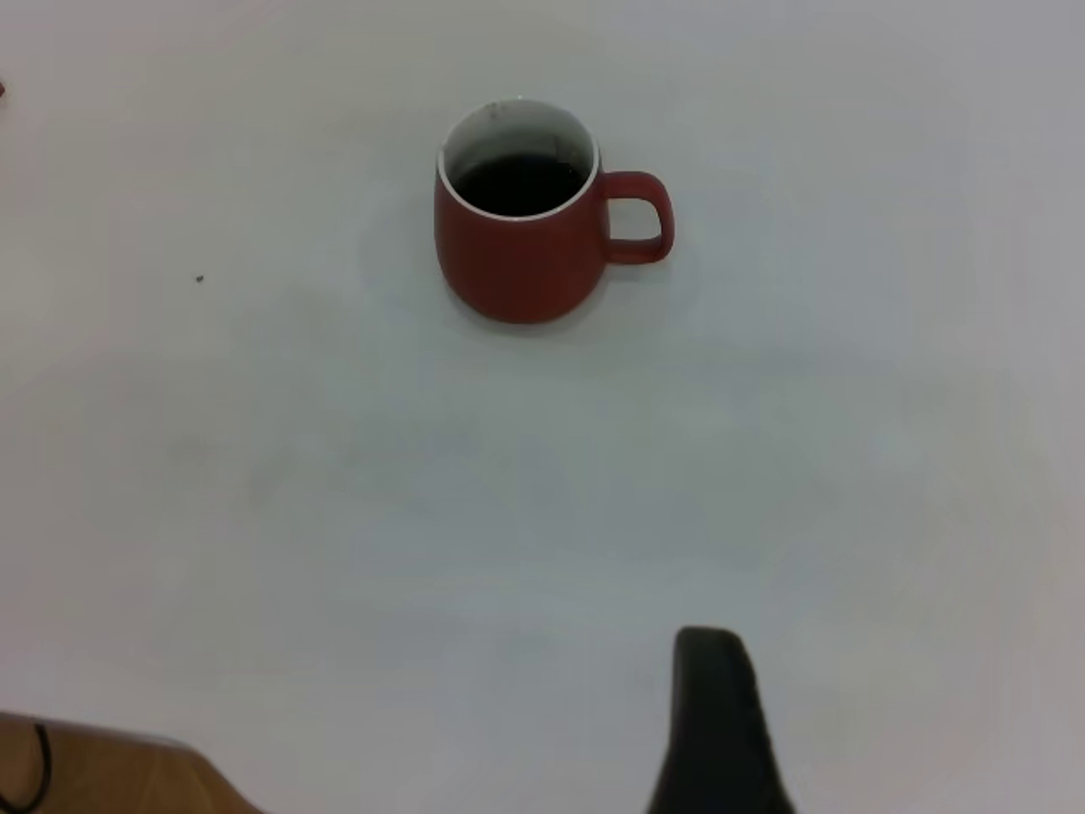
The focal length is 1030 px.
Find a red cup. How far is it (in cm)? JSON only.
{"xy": [521, 270], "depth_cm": 52.7}
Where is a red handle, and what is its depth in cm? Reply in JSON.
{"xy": [619, 185], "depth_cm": 54.4}
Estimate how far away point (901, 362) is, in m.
0.564
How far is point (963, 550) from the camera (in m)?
0.512
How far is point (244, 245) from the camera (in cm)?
60.3
